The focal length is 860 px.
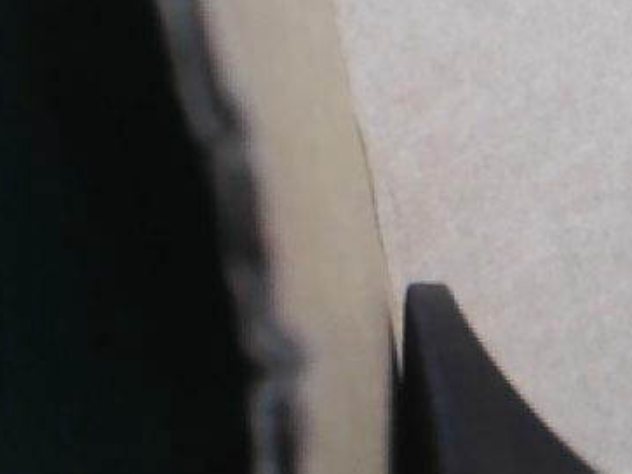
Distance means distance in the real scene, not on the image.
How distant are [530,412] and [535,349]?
0.329ft

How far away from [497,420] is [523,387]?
0.106 meters

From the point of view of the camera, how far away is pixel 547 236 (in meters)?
0.176

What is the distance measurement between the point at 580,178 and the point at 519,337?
3.5 cm

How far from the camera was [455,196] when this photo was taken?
166 mm

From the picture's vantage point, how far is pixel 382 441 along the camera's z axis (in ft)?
0.337

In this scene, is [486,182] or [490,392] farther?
[486,182]

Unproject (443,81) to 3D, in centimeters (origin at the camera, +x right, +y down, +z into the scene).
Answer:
(2.4, -2.9, 15.7)

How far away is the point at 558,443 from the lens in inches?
3.15

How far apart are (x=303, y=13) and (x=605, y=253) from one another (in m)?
0.086

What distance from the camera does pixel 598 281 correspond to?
18.4cm

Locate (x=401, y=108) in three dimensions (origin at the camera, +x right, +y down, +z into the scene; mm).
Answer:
(16, -23, 156)

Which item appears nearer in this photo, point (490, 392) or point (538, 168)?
point (490, 392)

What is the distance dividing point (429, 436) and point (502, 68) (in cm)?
9.5

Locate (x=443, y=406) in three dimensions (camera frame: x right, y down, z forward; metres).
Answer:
(0.013, 0.016, 0.087)

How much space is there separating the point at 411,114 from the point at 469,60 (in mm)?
15

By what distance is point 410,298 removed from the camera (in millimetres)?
112

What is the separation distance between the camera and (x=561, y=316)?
183mm

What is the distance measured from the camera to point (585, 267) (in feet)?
0.597

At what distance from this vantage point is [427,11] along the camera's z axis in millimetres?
152
